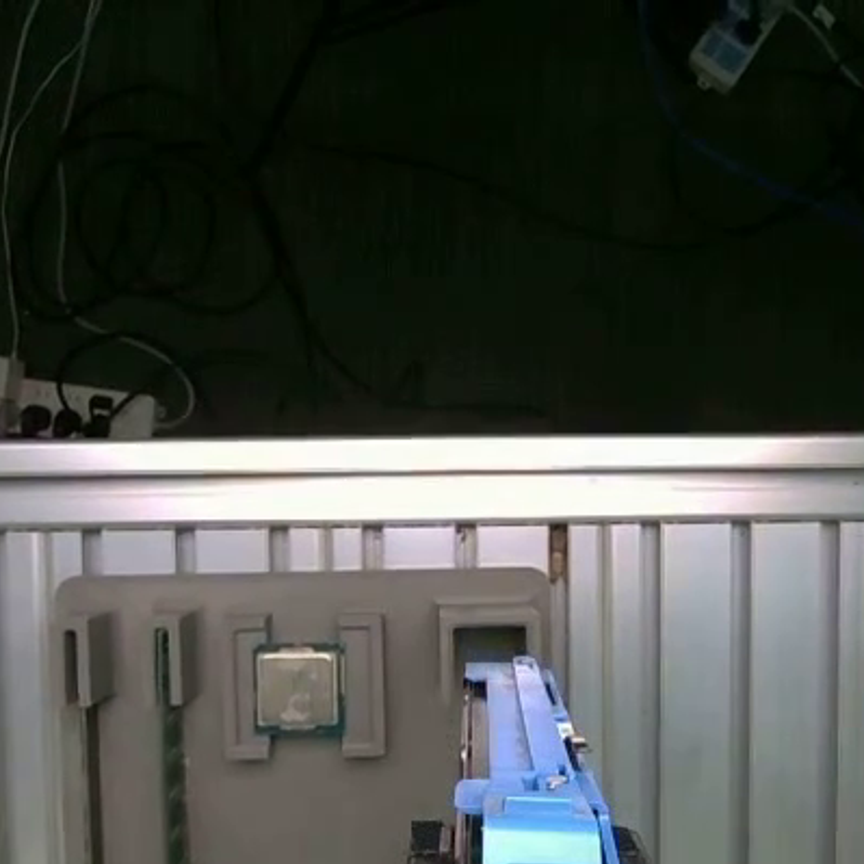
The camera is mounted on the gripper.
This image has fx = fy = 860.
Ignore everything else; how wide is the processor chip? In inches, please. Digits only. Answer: 1.3
